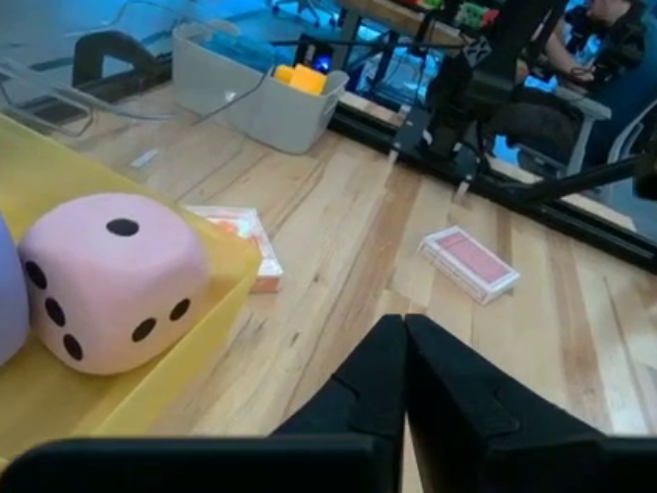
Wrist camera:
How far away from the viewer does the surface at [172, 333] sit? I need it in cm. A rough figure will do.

~32 centimeters

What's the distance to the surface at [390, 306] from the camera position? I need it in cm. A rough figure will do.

~44 centimeters

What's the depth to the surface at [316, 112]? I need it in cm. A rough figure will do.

~58 centimeters

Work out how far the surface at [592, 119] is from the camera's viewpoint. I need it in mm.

~2021 millimeters

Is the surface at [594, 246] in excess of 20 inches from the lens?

yes

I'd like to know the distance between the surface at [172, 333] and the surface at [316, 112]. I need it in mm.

~348 millimeters

